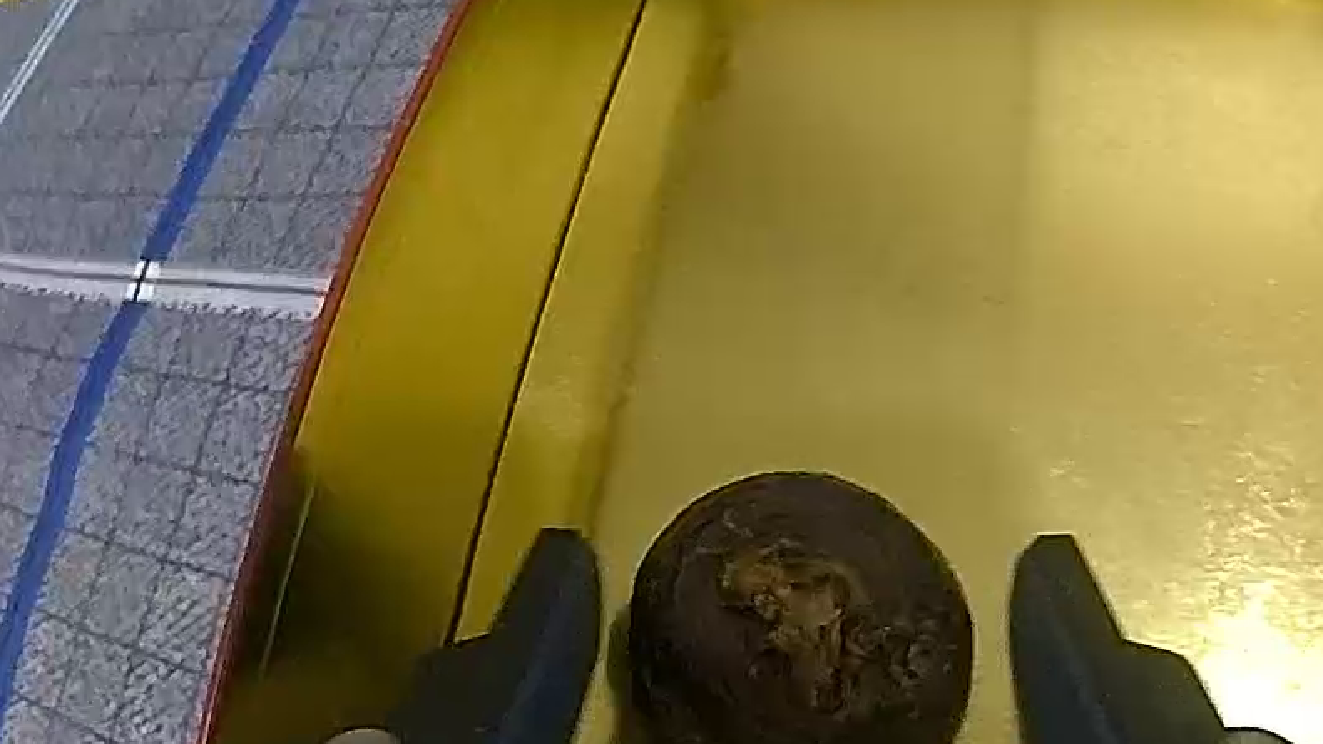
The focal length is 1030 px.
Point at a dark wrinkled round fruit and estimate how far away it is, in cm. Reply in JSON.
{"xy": [800, 637], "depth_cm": 10.2}
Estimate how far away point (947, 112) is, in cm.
16.8
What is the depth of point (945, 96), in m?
0.170
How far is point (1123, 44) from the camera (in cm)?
17.1
